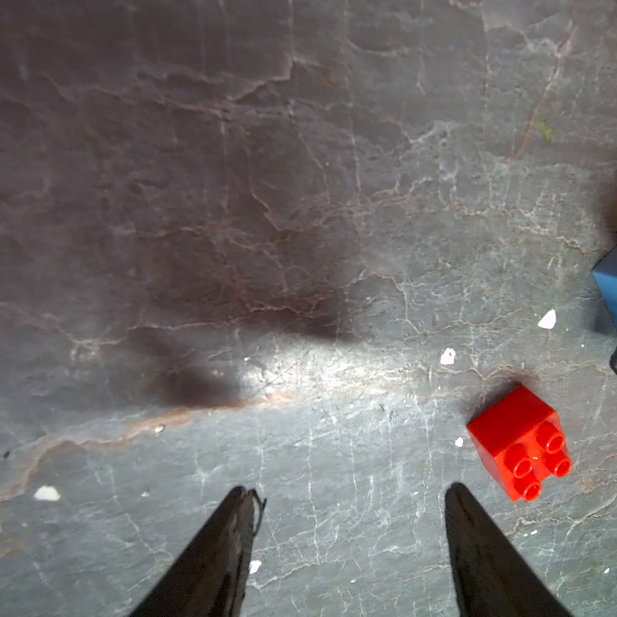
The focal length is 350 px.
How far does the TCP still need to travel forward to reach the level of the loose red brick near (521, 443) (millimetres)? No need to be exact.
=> 39
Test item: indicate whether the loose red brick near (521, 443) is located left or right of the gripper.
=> right
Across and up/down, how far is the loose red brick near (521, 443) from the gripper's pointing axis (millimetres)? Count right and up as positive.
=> (70, -21)
